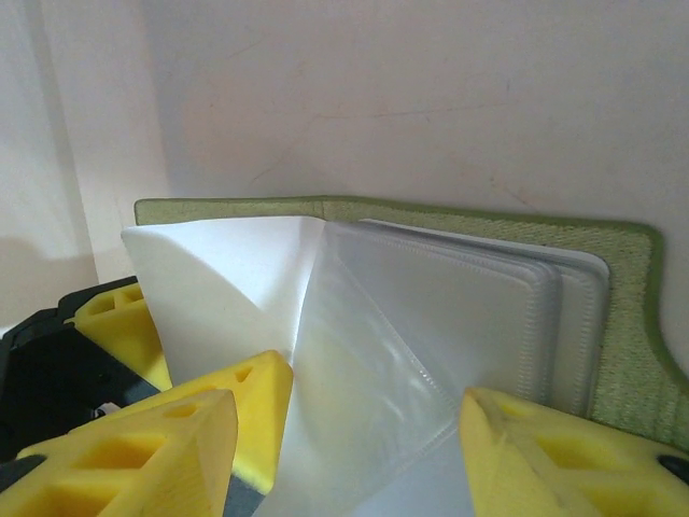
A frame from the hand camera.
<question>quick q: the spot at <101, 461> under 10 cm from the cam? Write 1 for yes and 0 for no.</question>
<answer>1</answer>
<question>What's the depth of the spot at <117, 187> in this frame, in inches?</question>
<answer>It's 14.4 in away.</answer>
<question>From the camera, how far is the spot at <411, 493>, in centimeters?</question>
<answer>About 12.6 cm.</answer>
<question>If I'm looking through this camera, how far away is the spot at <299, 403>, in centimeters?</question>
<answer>The camera is 15.9 cm from the spot at <299, 403>.</answer>
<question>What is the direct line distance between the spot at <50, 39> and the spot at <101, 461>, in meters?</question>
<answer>The distance is about 0.572 m.</answer>
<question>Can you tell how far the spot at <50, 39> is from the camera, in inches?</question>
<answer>It's roughly 18.6 in from the lens.</answer>
